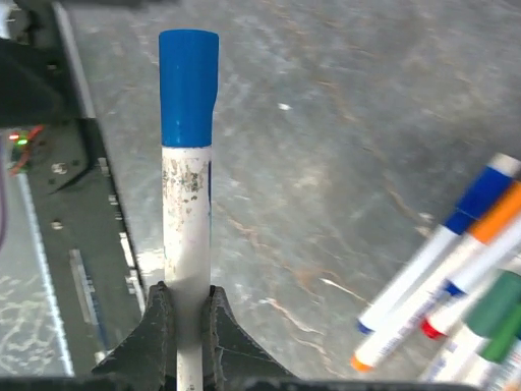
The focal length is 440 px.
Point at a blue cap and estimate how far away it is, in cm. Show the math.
Location: (186, 45)
Endpoints: (188, 30), (188, 147)
Span in pixels = 147 − 30 = 117 px
Physical span ≈ 3.0 cm
Distance = focal length × physical span / span in pixels = 440 × 3.0 / 117 = 11.3 cm
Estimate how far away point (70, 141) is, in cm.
39.1
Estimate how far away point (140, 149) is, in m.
0.351
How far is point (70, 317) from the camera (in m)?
0.413
